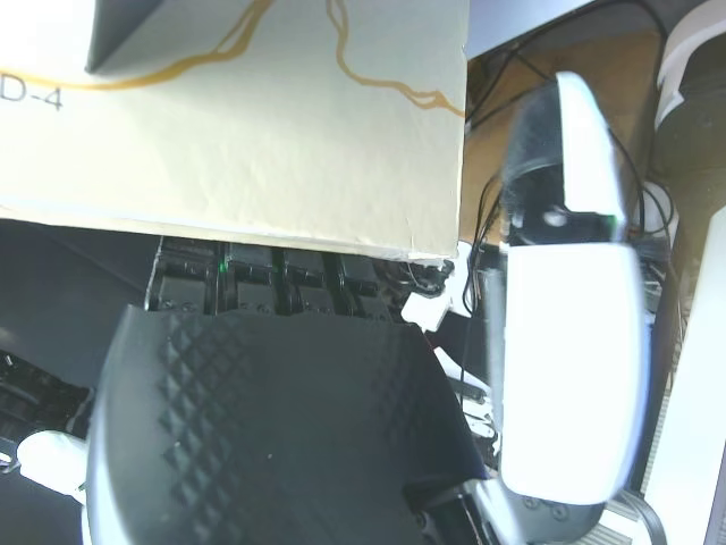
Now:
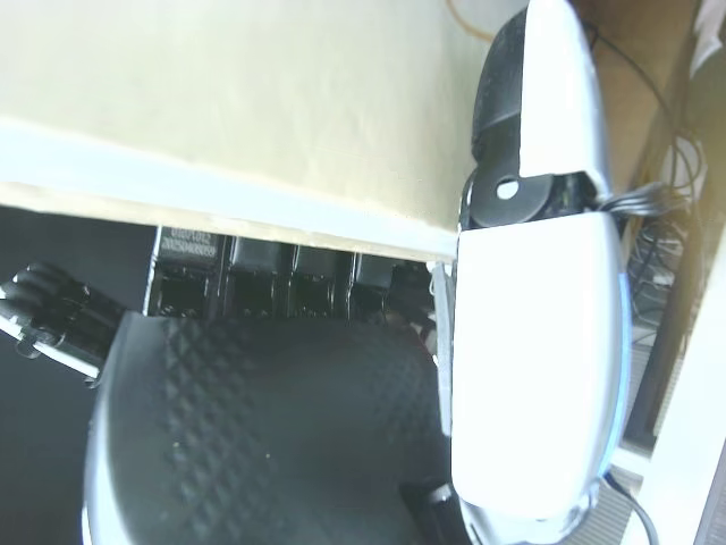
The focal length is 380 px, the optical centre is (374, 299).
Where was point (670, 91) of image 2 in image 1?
[636, 144]
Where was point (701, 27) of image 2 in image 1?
[663, 81]
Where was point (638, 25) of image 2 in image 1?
[602, 80]
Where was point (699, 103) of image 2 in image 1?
[665, 155]
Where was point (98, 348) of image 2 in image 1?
[14, 427]
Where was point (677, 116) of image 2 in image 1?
[644, 168]
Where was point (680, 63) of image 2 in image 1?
[644, 116]
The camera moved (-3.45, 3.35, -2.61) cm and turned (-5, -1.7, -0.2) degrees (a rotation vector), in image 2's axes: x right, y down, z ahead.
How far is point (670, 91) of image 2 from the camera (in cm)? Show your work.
In image 1: (636, 144)
Lens distortion: too large to triangulate
Estimated depth ≈ 55.4 cm
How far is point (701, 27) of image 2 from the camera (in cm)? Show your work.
In image 1: (663, 81)
Lens distortion: too large to triangulate
Estimated depth ≈ 57.2 cm
